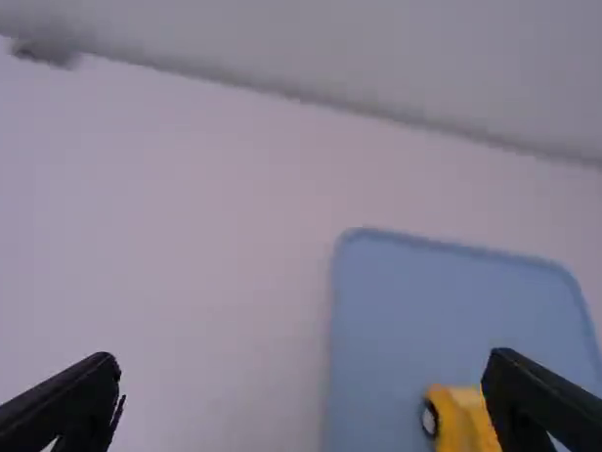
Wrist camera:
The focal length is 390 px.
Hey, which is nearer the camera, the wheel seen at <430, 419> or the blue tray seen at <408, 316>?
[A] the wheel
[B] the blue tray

[A]

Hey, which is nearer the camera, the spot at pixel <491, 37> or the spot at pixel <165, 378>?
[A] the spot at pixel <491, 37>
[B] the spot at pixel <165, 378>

[B]

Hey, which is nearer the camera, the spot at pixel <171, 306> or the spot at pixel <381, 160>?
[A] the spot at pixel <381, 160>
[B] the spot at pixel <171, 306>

[B]

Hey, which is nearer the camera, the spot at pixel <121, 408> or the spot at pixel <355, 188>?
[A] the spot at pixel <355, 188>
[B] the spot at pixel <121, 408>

[B]

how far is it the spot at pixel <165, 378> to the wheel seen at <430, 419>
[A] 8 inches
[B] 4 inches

[A]

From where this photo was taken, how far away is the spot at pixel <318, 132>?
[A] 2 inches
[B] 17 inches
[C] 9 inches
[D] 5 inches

[B]

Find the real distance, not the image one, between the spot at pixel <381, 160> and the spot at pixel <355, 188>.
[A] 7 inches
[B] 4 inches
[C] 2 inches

[C]

